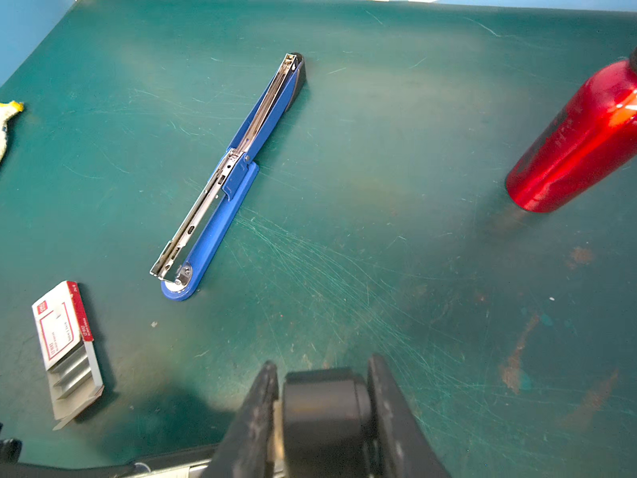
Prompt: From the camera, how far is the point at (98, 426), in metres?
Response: 0.240

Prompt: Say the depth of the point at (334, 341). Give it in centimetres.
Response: 22.8

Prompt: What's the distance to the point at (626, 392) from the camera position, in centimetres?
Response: 18.8

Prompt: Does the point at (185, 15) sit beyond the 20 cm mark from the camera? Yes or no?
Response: Yes

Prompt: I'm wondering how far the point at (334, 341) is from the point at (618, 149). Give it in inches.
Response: 8.6

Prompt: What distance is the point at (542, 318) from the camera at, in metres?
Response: 0.208

